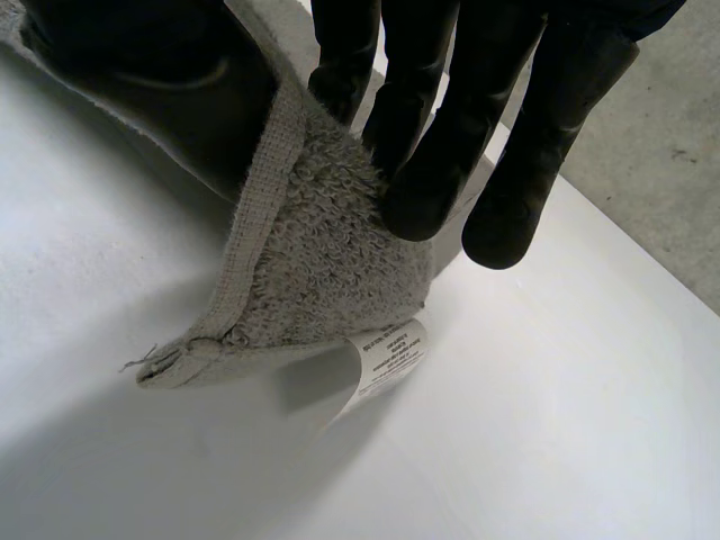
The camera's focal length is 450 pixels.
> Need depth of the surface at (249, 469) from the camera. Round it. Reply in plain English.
The range from the camera to the surface at (249, 469) is 14 cm.
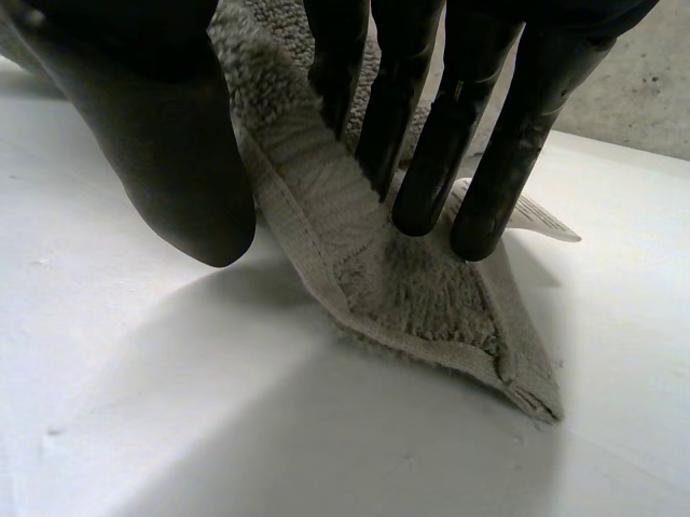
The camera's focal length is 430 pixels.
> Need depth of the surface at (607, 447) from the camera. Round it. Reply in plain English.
The range from the camera to the surface at (607, 447) is 17 cm.
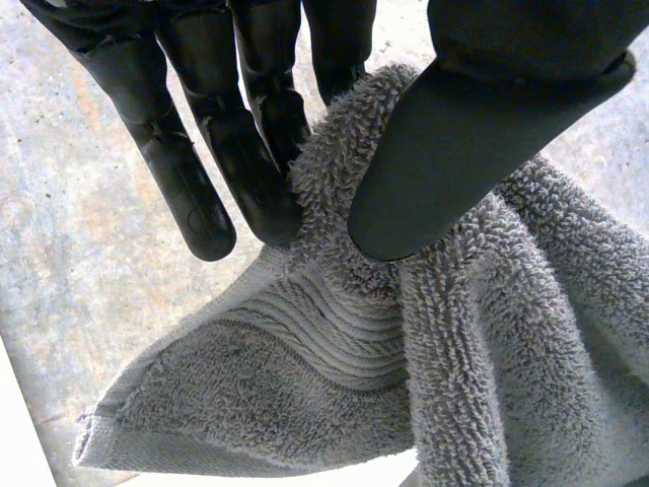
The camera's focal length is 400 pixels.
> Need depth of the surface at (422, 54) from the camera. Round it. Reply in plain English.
The range from the camera to the surface at (422, 54) is 77 cm.
